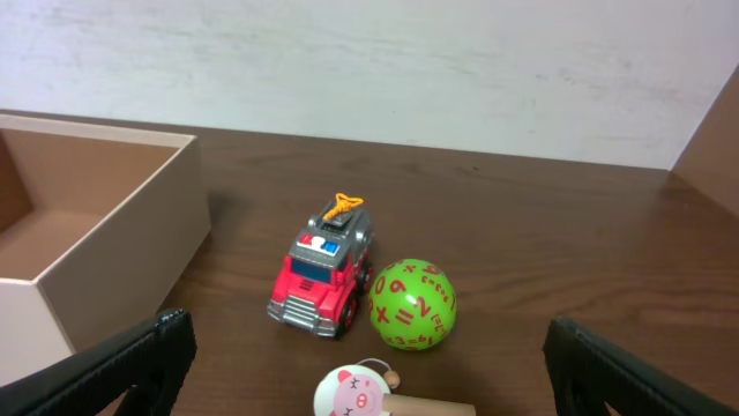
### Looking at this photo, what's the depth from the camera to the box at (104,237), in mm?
221 millimeters.

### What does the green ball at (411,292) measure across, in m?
Roughly 0.062 meters.

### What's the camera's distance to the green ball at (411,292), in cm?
Roughly 25.2 centimeters from the viewpoint.

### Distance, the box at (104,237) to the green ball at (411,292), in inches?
Estimated: 7.6 inches.

